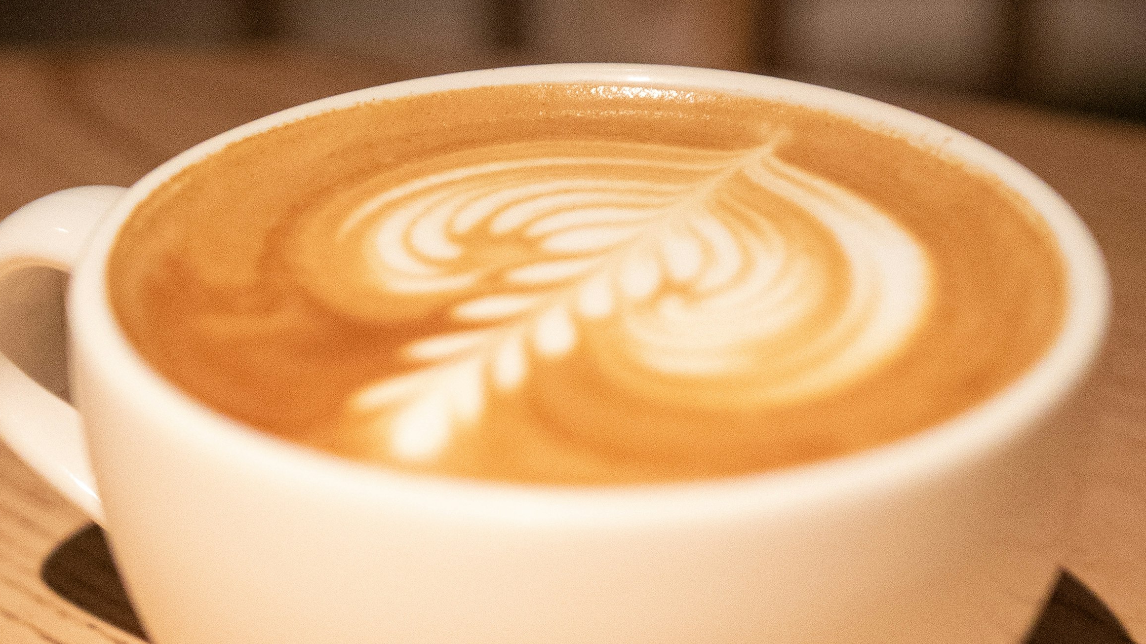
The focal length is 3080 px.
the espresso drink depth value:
325 mm
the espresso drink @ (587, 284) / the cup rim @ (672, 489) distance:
51 mm
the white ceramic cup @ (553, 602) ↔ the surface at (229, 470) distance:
33 mm
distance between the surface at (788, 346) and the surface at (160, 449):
66 mm
